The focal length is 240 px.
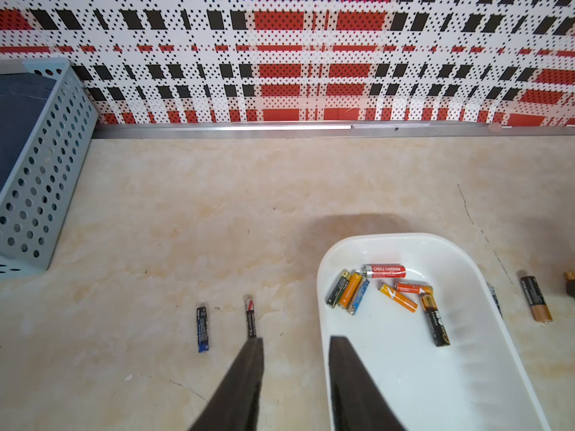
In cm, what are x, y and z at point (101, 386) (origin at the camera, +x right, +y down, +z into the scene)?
(-18.5, 15.9, 24.9)

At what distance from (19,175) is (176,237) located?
0.171 meters

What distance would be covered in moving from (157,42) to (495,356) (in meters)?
0.542

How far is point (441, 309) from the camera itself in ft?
0.918

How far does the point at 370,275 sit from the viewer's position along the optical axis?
29.0 cm

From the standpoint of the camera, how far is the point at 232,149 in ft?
1.327

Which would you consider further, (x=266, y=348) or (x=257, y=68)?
(x=257, y=68)

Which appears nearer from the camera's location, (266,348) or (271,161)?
(266,348)

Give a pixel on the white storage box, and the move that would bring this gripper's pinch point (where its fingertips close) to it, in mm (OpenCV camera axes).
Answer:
(432, 372), offset (149, 105, 155)

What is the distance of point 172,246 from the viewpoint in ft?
1.054

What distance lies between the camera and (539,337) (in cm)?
27.0

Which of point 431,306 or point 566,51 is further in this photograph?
point 566,51

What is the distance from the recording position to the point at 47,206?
308 millimetres

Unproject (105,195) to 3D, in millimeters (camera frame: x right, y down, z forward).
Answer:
(-263, -27, 358)

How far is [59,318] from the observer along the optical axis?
10.96 inches

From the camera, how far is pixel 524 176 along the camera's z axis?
38.4 cm

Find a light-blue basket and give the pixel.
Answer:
(20,186)

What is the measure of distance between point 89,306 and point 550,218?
2.058 ft

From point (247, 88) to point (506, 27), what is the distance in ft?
1.350
